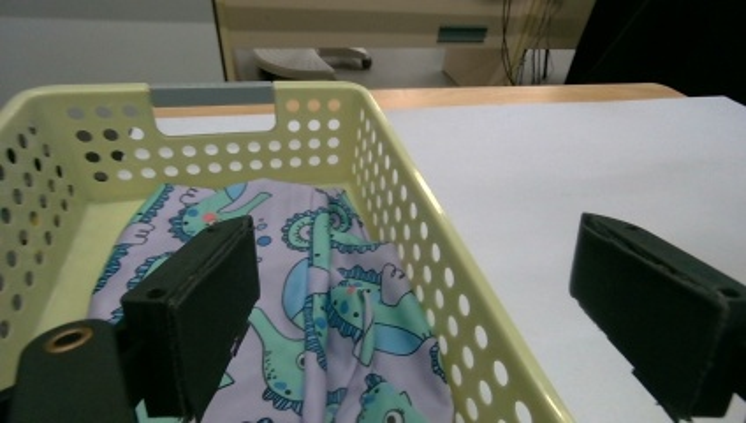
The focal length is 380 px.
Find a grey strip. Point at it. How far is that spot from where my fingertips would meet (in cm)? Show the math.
Where the fingertips would meet: pixel (406, 236), depth ≈ 11.4 cm
Grey strip: pixel (210, 96), depth ≈ 25.6 cm
Ahead = object depth − fingertip depth = 25.6 − 11.4 = 14.2 cm
Right of the fingertips ≈ -11.9 cm
Down from the fingertips ≈ -8.5 cm
Straight-line distance = √(ahead² + right² + down²) = √(14.2² + (-11.9)² + (-8.5)²) = 20.4 cm
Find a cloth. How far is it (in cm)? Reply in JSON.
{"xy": [352, 309], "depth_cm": 18.9}
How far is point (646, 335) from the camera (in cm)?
7.3
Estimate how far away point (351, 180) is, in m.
0.313
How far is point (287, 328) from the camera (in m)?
0.186
